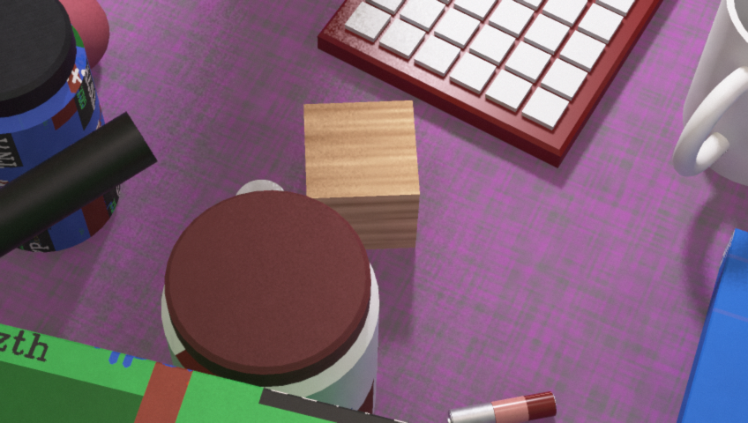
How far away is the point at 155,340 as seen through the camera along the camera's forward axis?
0.616 m

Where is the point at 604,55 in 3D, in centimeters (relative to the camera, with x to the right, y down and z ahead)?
(10.9, -7.3, 67.6)

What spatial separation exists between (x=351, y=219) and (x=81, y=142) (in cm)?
13.7

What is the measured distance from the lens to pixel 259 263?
1.665 feet

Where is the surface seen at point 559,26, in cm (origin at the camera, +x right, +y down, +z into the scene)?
(8.8, -8.8, 68.1)

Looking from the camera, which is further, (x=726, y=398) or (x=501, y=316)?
(x=501, y=316)

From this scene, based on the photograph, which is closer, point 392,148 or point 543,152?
point 392,148

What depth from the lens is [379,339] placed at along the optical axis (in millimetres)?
618

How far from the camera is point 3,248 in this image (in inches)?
20.46

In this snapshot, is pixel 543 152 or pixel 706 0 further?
pixel 706 0

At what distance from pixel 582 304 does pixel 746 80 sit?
11.9cm

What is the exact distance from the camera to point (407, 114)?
0.619 metres

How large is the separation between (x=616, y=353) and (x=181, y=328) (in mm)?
210

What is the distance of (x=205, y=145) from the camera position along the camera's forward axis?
66.5cm

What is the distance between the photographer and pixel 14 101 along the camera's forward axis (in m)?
0.535

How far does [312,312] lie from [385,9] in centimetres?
23.2

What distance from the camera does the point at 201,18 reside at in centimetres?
70.1
